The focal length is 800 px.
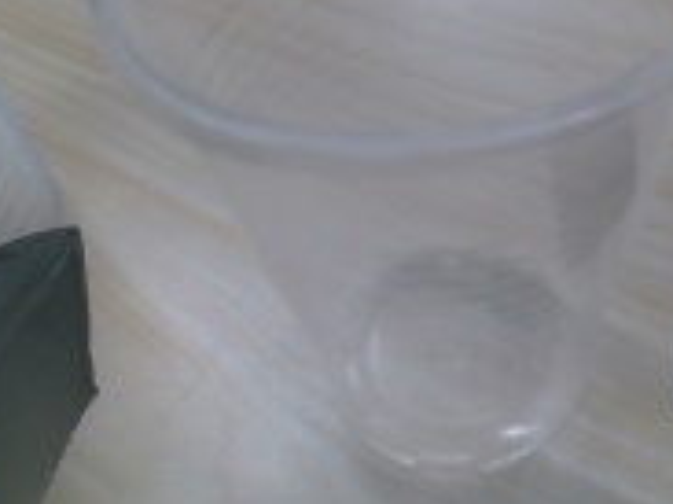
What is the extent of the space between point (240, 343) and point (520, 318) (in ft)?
0.18

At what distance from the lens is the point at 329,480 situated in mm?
145

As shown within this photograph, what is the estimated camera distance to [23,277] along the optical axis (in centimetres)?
8.5

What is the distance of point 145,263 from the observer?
18.2 cm

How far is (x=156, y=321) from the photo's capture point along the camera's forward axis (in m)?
0.17

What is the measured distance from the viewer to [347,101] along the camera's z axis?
0.668 ft

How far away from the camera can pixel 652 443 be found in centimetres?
14.0

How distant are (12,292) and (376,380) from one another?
8.7 cm

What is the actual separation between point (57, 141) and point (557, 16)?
138mm

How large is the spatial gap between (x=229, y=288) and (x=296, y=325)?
18mm

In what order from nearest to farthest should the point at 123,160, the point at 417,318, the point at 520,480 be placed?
the point at 520,480 → the point at 417,318 → the point at 123,160

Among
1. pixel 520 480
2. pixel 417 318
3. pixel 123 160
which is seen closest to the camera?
pixel 520 480

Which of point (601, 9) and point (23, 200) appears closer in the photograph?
point (23, 200)

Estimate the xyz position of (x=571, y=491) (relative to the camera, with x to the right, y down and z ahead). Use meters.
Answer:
(0.040, 0.040, 0.137)

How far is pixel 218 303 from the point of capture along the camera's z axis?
172mm

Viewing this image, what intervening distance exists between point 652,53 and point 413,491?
12.1 cm

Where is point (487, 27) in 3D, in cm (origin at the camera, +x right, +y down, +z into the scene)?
(4.0, -6.0, 21.3)

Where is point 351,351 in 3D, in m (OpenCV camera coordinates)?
(0.003, 0.020, 0.160)

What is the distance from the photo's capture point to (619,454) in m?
0.14

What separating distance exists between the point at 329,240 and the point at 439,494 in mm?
61

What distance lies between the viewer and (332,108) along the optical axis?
20.3cm

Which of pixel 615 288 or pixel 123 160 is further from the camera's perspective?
pixel 123 160

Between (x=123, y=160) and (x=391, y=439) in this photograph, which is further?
(x=123, y=160)
